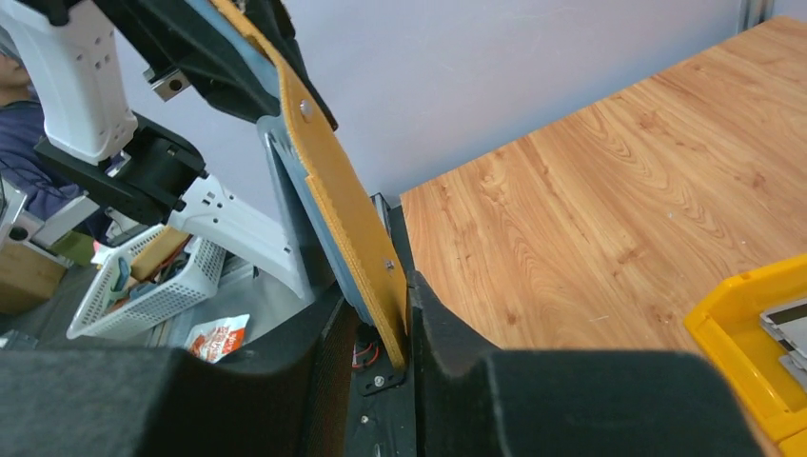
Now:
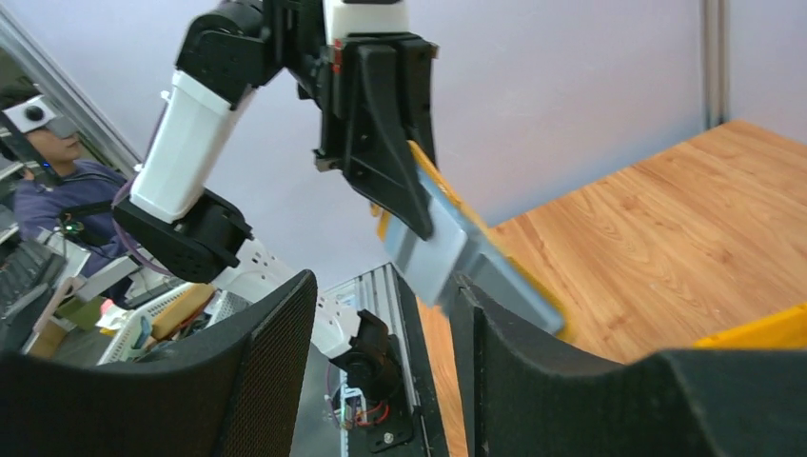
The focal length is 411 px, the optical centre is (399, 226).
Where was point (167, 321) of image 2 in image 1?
[146, 261]
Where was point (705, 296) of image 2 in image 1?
[730, 226]
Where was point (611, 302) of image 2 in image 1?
[622, 233]
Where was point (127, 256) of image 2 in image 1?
[84, 196]
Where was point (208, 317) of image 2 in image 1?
[188, 256]
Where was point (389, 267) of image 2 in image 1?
[378, 198]
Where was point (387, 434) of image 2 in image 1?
[378, 377]
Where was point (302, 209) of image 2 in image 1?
hidden
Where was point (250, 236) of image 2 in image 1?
[204, 174]
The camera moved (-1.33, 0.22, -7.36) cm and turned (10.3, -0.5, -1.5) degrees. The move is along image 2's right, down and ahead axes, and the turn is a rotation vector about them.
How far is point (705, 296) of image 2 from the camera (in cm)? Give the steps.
In image 1: (730, 226)
Lens distortion: small
Without the rotation = (730, 226) rotated by (-10.3, 0.5, 1.5) degrees = (741, 310)
Shift in x = 741 - 705 = 36 px
Pixels from centre = 741 - 399 = 342 px
Depth = (focal length * move right - pixels from centre * move ahead) / shift = (411 * (-1.33) - 342 * (-7.36)) / 36 = (-546.63 - (-2517.12)) / 36 = 1970.49 / 36 = 54.7 cm
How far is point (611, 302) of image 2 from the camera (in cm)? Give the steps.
In image 1: (622, 233)
Lens distortion: small
Without the rotation = (622, 233) rotated by (-10.3, 0.5, 1.5) degrees = (630, 314)
Shift in x = 630 - 611 = 19 px
Pixels from centre = 630 - 399 = 231 px
Depth = (focal length * move right - pixels from centre * move ahead) / shift = (411 * (-1.33) - 231 * (-7.36)) / 19 = (-546.63 - (-1700.16)) / 19 = 1153.53 / 19 = 60.7 cm
